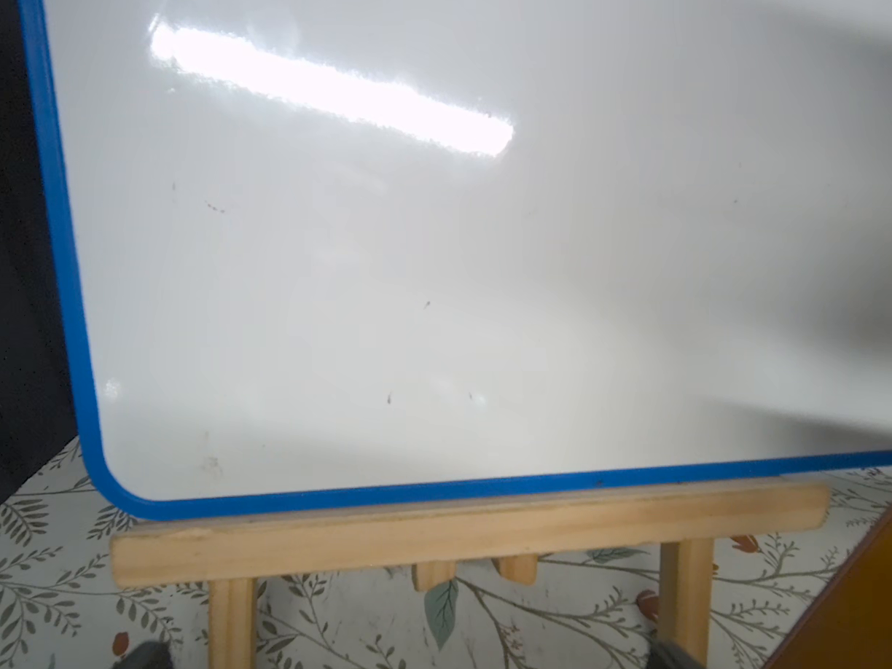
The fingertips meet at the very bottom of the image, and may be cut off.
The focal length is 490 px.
### what's the forward distance to the blue-rimmed whiteboard at pixel 462,253 from the fingertips along the approach axis
[cm]
8 cm

### how much do we translate the arm in the plane at right angles to the fingers to target the blue-rimmed whiteboard at pixel 462,253
[cm]
right 2 cm / up 6 cm

